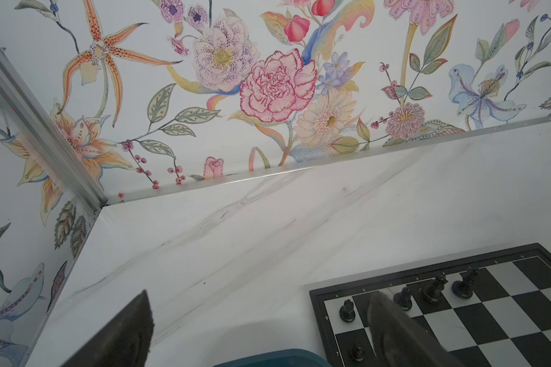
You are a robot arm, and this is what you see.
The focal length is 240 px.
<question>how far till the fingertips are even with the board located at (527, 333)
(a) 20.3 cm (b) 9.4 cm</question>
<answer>b</answer>
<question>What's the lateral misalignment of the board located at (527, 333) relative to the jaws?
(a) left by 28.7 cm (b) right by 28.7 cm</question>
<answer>b</answer>
